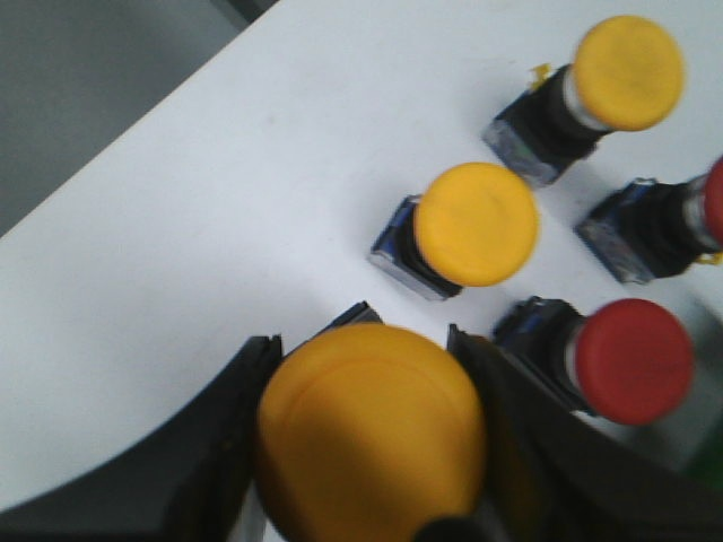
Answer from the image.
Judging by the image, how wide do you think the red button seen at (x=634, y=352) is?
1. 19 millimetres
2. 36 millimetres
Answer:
2
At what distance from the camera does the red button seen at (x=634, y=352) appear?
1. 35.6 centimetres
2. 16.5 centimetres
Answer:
2
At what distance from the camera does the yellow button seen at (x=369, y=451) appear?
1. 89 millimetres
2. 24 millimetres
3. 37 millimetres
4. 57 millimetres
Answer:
1
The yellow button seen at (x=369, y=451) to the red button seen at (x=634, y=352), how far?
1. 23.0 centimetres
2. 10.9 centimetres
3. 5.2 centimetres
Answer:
2
